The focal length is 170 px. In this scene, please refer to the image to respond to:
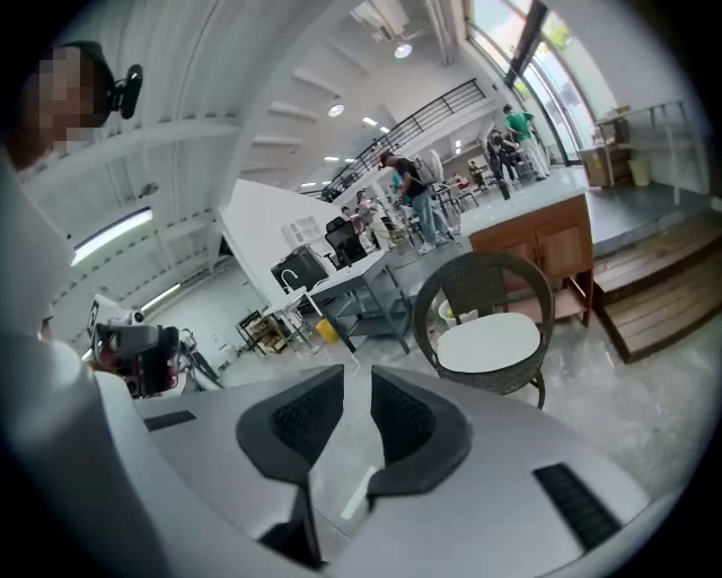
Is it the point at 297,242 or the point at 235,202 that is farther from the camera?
the point at 297,242

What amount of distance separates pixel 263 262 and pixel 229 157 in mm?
1886

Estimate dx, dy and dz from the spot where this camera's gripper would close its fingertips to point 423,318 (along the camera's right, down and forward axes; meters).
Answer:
(0.299, 0.102, 0.647)

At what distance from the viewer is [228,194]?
7.119 feet

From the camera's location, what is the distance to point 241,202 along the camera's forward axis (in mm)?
2889

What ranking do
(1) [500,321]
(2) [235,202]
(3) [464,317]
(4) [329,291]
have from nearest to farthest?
(1) [500,321] → (3) [464,317] → (4) [329,291] → (2) [235,202]

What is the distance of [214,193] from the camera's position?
81.99 inches

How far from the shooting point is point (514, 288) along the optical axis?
0.679 m

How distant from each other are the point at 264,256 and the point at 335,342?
2.218 m

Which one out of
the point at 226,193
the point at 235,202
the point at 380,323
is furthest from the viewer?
the point at 235,202

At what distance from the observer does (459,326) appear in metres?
0.729

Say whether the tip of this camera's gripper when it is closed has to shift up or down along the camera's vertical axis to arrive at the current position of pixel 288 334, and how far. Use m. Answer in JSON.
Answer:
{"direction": "down", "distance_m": 0.895}

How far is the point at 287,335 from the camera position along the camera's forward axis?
3.062 metres

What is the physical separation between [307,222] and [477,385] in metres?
4.943

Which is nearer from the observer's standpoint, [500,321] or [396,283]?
[500,321]

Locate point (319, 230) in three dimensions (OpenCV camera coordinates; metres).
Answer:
(-1.183, -1.592, 4.781)

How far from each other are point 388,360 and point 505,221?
127.8 cm

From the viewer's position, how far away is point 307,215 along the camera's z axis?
461.9 cm

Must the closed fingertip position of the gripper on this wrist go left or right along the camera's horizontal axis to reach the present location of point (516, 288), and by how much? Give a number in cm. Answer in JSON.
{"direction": "right", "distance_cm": 78.2}

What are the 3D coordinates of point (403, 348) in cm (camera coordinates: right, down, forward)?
(34.7, 50.9, 131.1)

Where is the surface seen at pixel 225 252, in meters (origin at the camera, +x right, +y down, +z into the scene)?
(-3.719, -0.909, 3.932)

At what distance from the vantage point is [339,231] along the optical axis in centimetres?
280.9

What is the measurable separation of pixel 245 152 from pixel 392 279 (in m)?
2.356

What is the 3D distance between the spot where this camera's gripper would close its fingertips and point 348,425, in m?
1.306

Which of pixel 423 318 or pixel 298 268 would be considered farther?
pixel 298 268

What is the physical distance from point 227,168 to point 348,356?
2.823m

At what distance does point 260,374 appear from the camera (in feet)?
8.073
